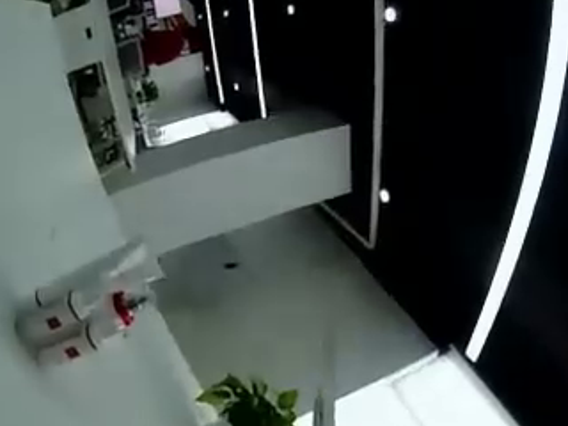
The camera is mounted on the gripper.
Which of the surface at (416,362) or the surface at (283,205) is the shorter distance from the camera?

The surface at (416,362)

Which of the surface at (268,142) or the surface at (132,362) is the shorter distance from the camera?

The surface at (132,362)

Which of the surface at (222,226) or the surface at (215,6) is the shorter distance from the camera?

The surface at (222,226)

Is the surface at (210,75) more than 4 meters from where the picture was taken? Answer yes or no.

Yes

